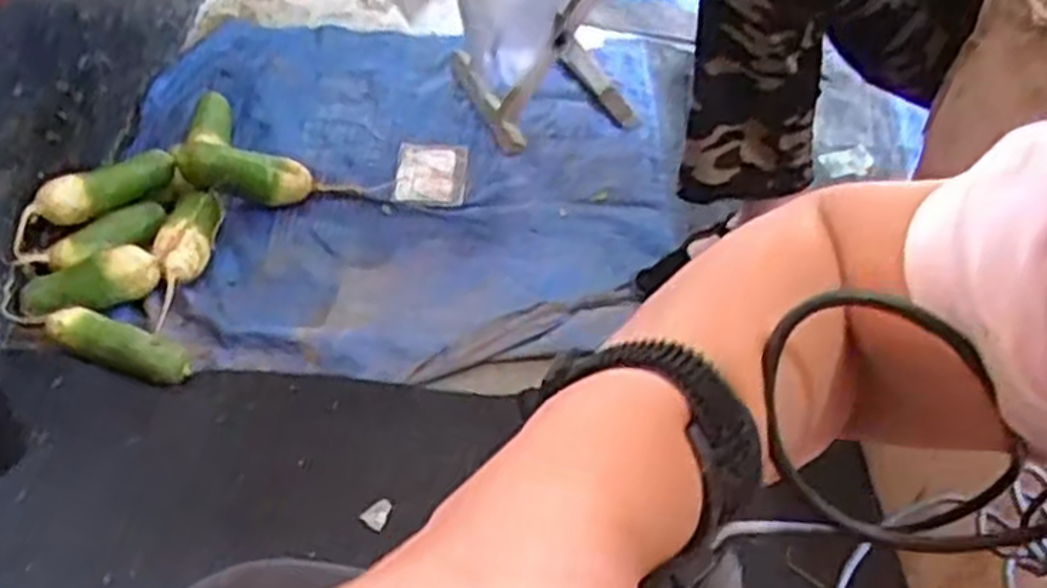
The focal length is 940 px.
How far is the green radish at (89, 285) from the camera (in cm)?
108.3
